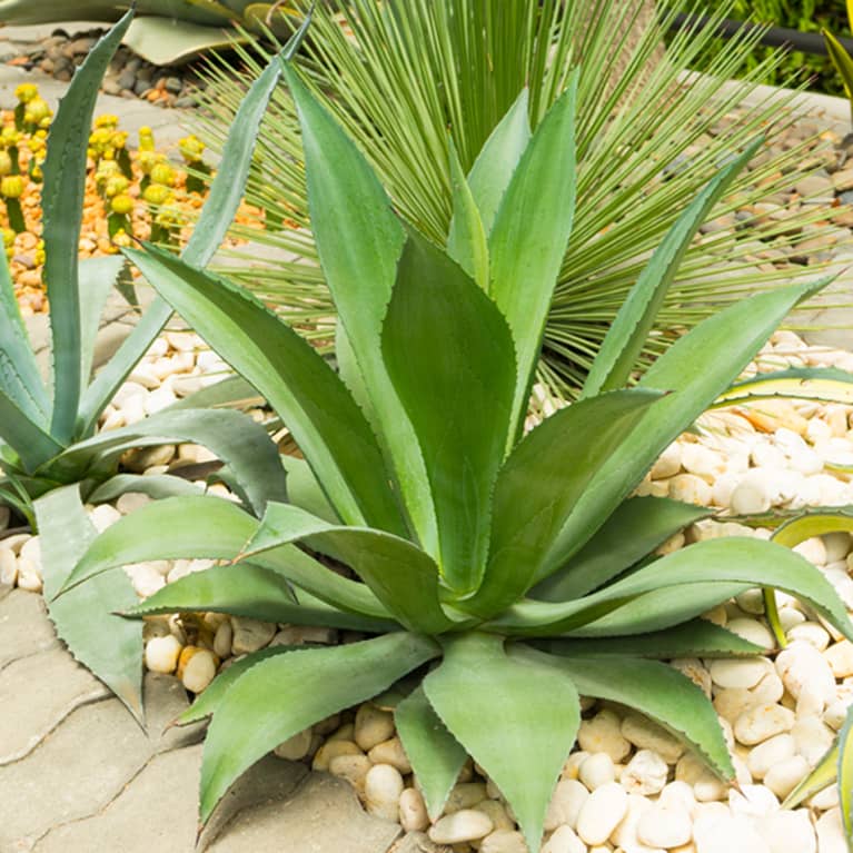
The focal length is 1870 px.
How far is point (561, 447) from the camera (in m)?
1.604
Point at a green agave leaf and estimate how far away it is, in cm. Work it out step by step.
Position in the image: (363, 285)
Edges: (289, 68), (429, 552)
Size in pixels = sqrt((429 - 289)^2 + (552 - 68)^2) = 504 px
Physical size ≈ 47.9 cm
Depth = focal length * physical size / size in pixels = 1870 * 47.9 / 504 = 177.7 cm
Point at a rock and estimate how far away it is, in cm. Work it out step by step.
Position in the image: (460, 827)
Edges: (427, 834), (491, 821)
Size in pixels = sqrt((491 - 427)^2 + (834 - 821)^2) = 65 px
Physical size ≈ 5.7 cm
Depth = focal length * physical size / size in pixels = 1870 * 5.7 / 65 = 164.0 cm
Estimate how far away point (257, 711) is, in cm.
166.0
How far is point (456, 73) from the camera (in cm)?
233.2
